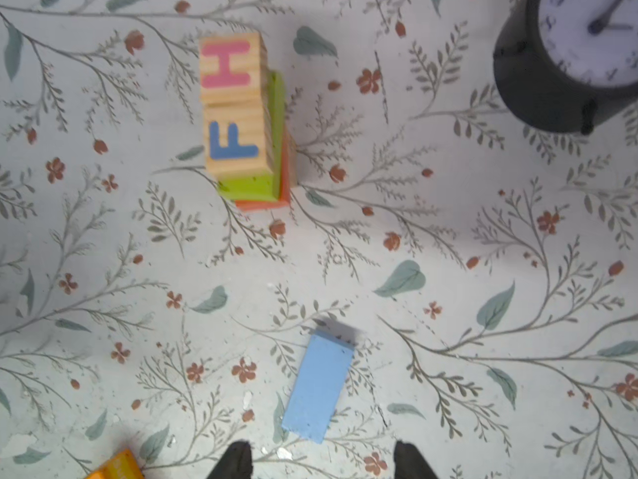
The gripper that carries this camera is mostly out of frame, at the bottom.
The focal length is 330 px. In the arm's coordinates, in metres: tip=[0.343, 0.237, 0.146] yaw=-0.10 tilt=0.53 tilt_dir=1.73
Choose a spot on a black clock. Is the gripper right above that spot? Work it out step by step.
Black clock: pixel (597, 49)
Going straight down, the gripper lands at: (346, 366)
Gap right in the picture: about 0.138 m
Gap up in the picture: about 0.168 m
Picture right, in the arm's axes = (cos(yaw), sin(yaw)) = (cos(-0.10), sin(-0.10)) = (0.995, -0.100)
Picture up, in the arm's axes = (-sin(yaw), cos(yaw)) = (0.100, 0.995)
Move = gap right * picture right + gap up * picture up = 0.138 * (0.995, -0.100) + 0.168 * (0.100, 0.995) = (0.154, 0.153) m
Target = tip + move = (0.343, 0.237) + (0.154, 0.153) = (0.497, 0.390) m
Length of the move = sqrt(0.154^2 + 0.153^2) = 0.217 m
Lined up (within 0.02 m)? 0.217 >= 0.02, so no
